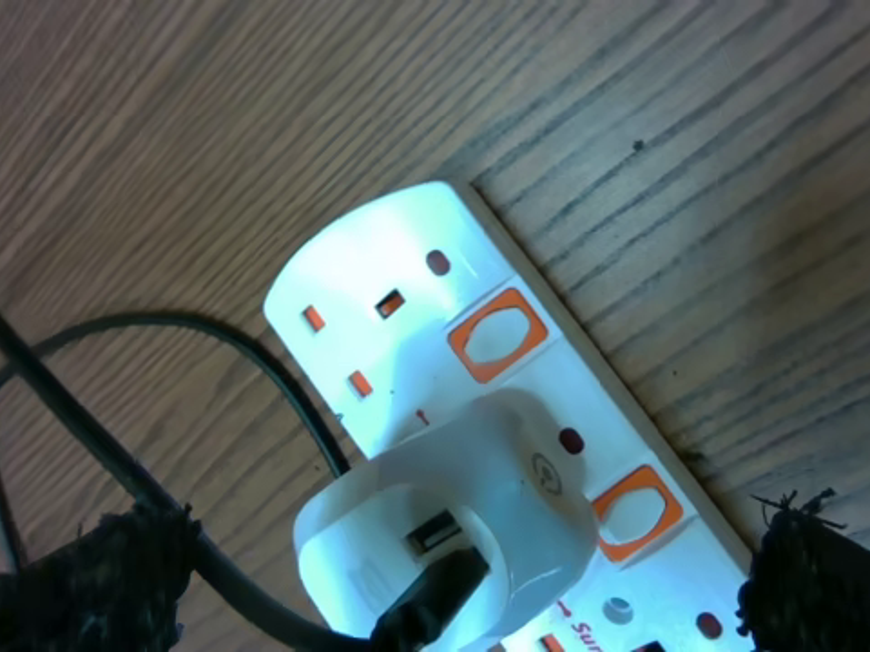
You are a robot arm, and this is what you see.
How far is it, along the gripper's heading, from the fingertips to the white plug seen at (450, 508)? Use a full sentence. The fingertips would draw even with the white plug seen at (450, 508) after a forward move of 20 millimeters.
Looking at the image, how far left or right of the fingertips is the white plug seen at (450, 508)? Use a full sentence. The side-to-side move that centers the gripper on the white plug seen at (450, 508) is 6 millimeters left.
How much left-right adjustment before the fingers are lined up with the charger seen at (434, 594)? Use a full sentence. The lateral offset of the charger seen at (434, 594) from the gripper fingertips is 8 millimeters left.
What's the image-vertical offset of the charger seen at (434, 594) from the gripper's line in the wrist camera? Use a full sentence. To line the gripper up with the charger seen at (434, 594) in its own frame, it must move 18 millimeters down.
